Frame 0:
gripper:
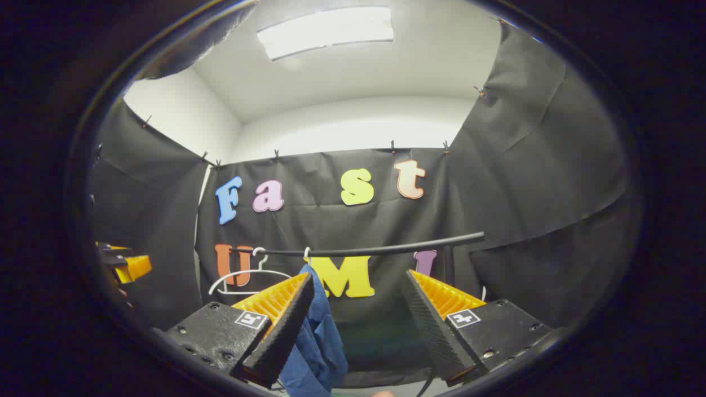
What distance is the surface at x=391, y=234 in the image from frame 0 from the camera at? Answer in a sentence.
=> Its depth is about 91.8 cm.
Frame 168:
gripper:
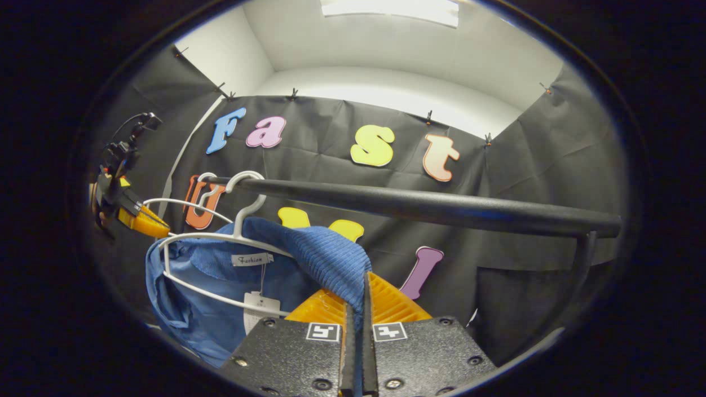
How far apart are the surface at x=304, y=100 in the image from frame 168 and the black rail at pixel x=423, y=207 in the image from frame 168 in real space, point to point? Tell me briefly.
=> Close to 111.0 cm.
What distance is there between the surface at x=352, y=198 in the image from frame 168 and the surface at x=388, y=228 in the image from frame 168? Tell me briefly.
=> About 60.2 cm apart.
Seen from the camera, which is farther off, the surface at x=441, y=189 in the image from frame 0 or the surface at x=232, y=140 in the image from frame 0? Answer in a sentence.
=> That's the surface at x=232, y=140 in the image from frame 0.
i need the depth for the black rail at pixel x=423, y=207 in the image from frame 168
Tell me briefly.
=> Looks like 8.7 cm.
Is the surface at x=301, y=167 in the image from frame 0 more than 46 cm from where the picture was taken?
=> Yes
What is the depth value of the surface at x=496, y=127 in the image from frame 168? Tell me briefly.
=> About 135.5 cm.
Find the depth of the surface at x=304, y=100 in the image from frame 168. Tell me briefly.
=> Around 90.7 cm.
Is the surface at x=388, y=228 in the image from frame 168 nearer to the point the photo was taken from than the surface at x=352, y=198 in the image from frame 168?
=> No
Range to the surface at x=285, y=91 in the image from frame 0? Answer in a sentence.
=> I'd say 191.8 cm.
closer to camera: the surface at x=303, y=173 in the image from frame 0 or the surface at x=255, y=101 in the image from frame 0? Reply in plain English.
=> Looks like the surface at x=303, y=173 in the image from frame 0.
